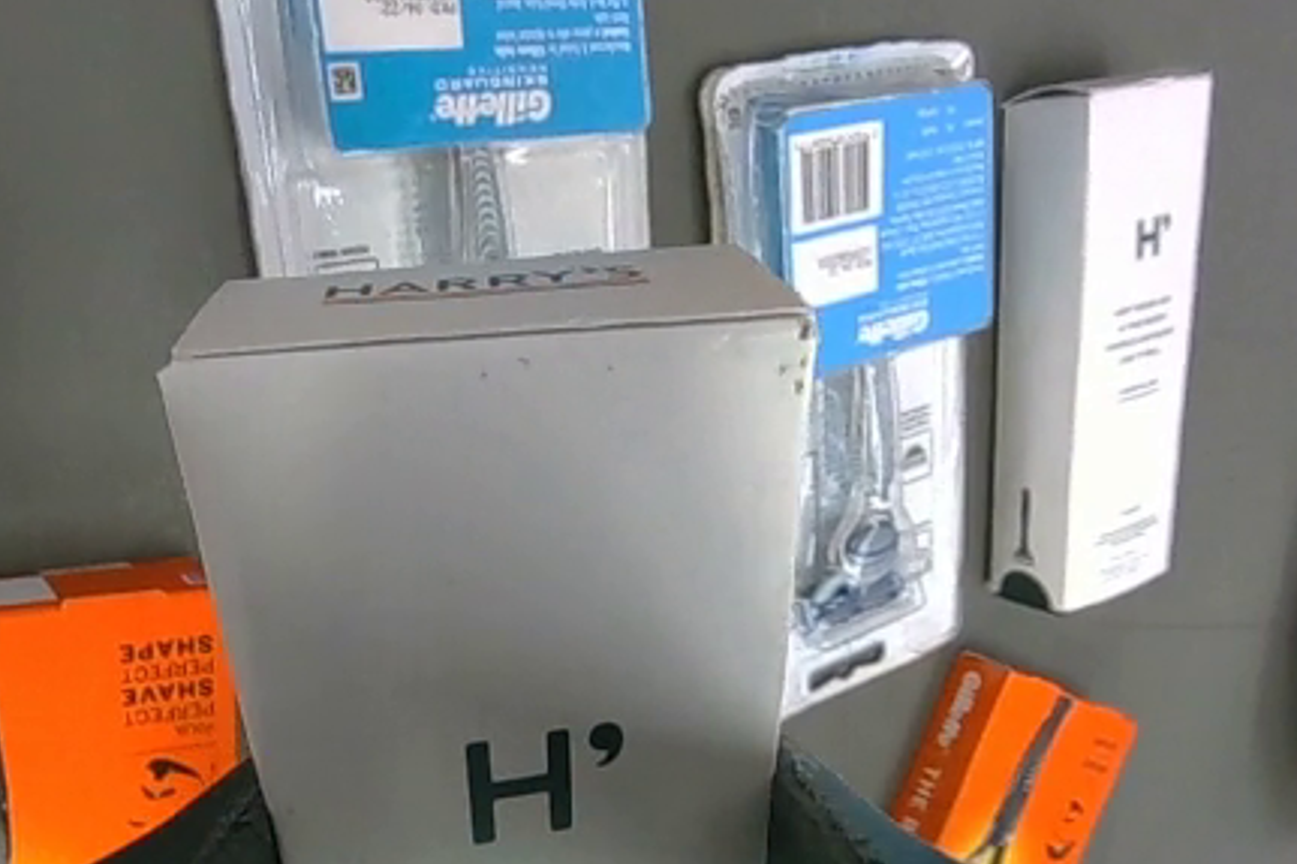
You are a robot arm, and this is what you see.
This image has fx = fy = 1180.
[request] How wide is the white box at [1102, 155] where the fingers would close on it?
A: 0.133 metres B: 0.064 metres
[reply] B: 0.064 metres
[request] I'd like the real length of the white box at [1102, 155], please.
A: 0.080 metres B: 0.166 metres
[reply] B: 0.166 metres
